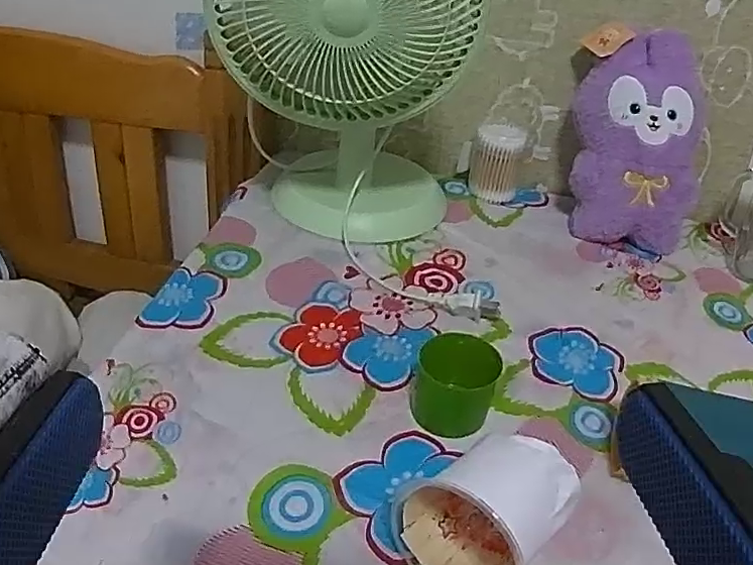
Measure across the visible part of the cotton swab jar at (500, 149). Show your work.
Real size ≈ 8.7 cm
Endpoints: (487, 200), (508, 122)
Size in pixels = √((508 - 487)² + (200 - 122)²) = 81 px
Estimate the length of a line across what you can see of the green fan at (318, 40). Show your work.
Real size ≈ 20.7 cm
Endpoints: (206, 16), (461, 72)
Size in pixels = √((461 - 206)² + (72 - 16)²) = 261 px
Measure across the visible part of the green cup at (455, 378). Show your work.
Real size ≈ 6.7 cm
Endpoints: (437, 434), (470, 334)
Size in pixels = √((470 - 437)² + (434 - 334)²) = 105 px
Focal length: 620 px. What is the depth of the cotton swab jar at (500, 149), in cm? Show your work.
Distance = focal length × real size / size in pixels = 620 × 8.7 / 81 = 66.6 cm
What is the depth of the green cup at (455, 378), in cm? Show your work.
Distance = focal length × real size / size in pixels = 620 × 6.7 / 105 = 39.6 cm
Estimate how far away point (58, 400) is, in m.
0.097
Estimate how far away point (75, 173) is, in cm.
80.1
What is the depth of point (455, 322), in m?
0.471
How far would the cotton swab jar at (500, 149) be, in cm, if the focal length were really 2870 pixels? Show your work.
Distance = focal length × real size / size in pixels = 2870 × 8.7 / 81 = 308.3 cm
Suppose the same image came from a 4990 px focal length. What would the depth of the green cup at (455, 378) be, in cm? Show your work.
Distance = focal length × real size / size in pixels = 4990 × 6.7 / 105 = 318.4 cm
